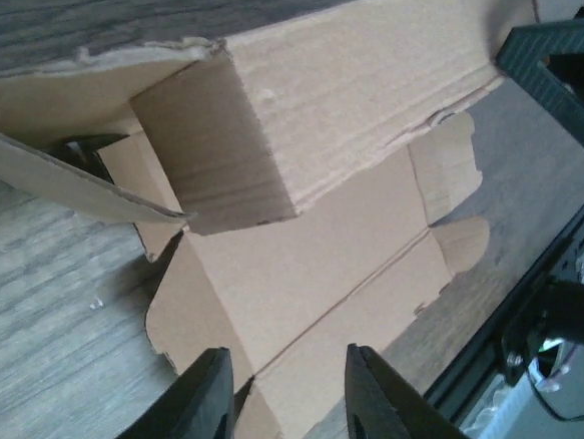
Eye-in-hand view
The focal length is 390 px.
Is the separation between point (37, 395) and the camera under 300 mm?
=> yep
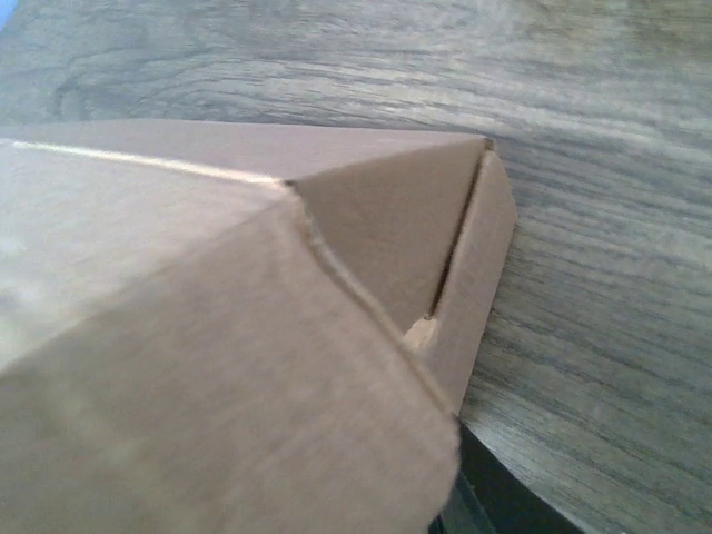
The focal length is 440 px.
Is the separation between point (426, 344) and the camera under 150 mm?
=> yep
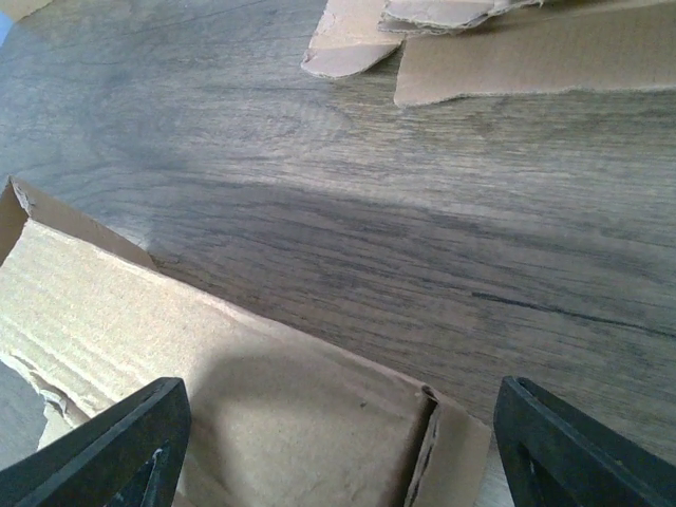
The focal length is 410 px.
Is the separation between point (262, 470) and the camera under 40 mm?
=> nope
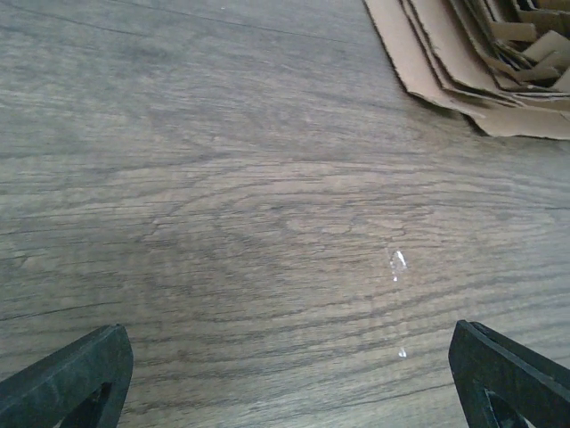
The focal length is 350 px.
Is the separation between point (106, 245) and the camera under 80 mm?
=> nope
